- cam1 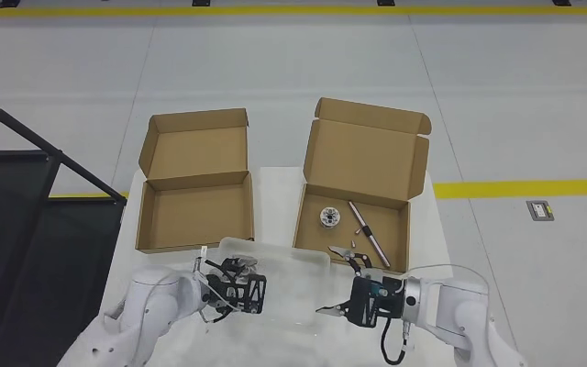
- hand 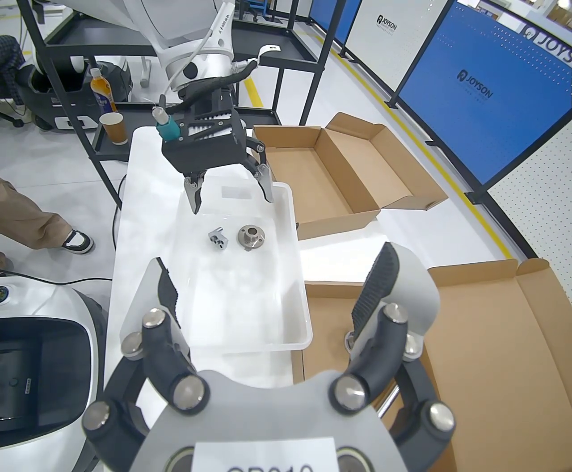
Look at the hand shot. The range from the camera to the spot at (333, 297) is 40 cm.
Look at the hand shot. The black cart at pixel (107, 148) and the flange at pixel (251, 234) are 76 cm apart.
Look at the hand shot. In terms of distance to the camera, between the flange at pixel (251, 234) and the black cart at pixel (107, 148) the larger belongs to the black cart.
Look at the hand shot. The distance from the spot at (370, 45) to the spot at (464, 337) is 331 cm.
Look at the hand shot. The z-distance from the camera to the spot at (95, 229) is 109 cm.
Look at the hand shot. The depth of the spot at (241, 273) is 40 cm.
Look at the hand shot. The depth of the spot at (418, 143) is 208 cm.
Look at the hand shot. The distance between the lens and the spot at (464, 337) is 32 cm.
